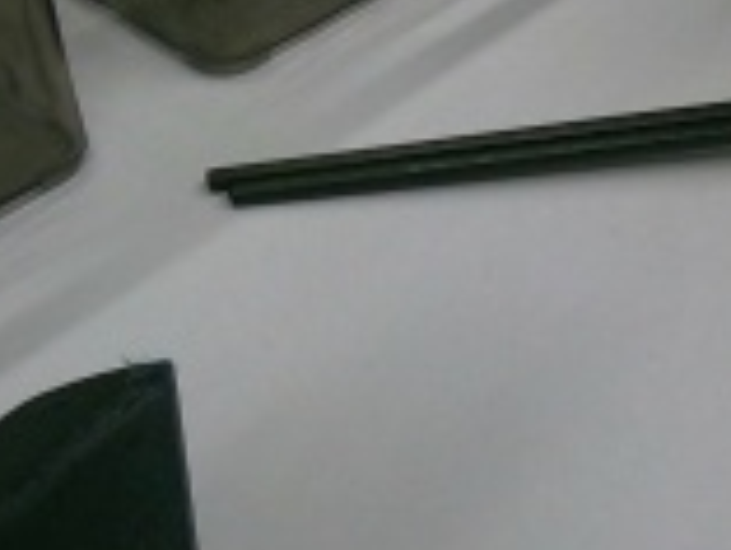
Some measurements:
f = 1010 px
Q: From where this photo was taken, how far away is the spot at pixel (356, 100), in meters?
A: The spot at pixel (356, 100) sits about 0.234 meters away.
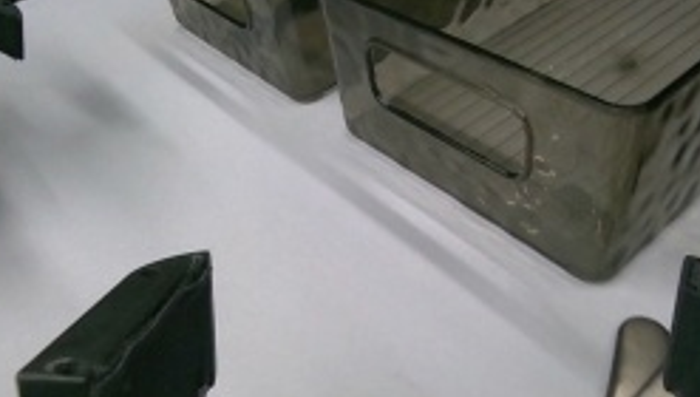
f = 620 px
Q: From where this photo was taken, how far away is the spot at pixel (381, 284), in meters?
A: The spot at pixel (381, 284) sits about 0.233 meters away.
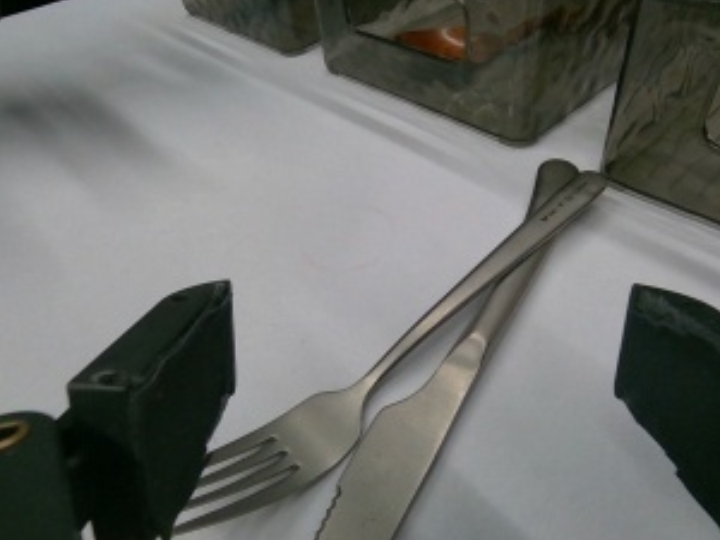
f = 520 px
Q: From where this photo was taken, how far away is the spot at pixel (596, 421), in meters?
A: The spot at pixel (596, 421) sits about 0.144 meters away.
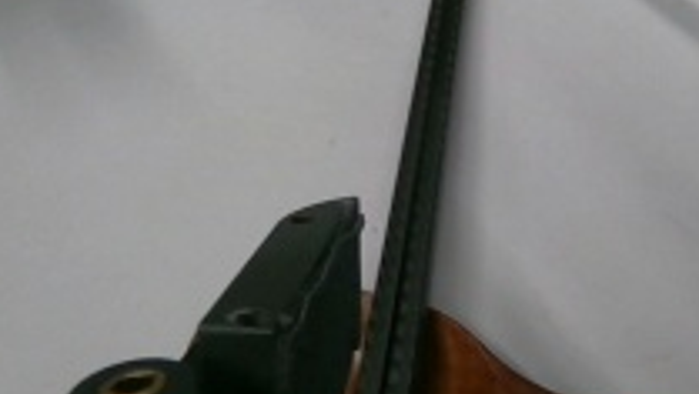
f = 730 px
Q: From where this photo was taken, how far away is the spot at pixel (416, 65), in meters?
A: The spot at pixel (416, 65) sits about 0.203 meters away.
